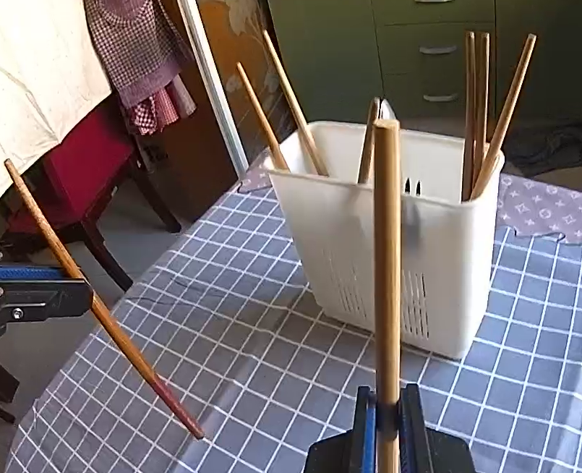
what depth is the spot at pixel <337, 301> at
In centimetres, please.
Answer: Roughly 34.8 cm from the viewpoint.
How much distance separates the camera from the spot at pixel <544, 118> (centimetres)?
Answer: Close to 166.6 cm.
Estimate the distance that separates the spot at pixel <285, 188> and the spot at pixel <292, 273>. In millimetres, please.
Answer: roughly 167 mm
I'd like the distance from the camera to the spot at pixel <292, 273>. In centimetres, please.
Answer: Estimated at 43.6 cm.
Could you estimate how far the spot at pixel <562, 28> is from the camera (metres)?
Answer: 1.360 m from the camera.
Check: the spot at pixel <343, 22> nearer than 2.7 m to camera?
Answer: Yep
